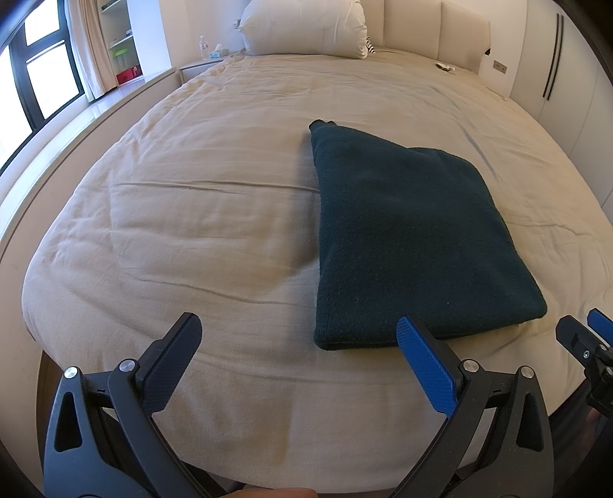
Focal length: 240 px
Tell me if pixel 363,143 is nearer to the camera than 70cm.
Yes.
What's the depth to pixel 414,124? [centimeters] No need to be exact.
39cm.
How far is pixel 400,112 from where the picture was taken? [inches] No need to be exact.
17in.
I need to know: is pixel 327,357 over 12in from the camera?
No.
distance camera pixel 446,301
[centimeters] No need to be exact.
16cm.
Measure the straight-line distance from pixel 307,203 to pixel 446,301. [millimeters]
163mm.
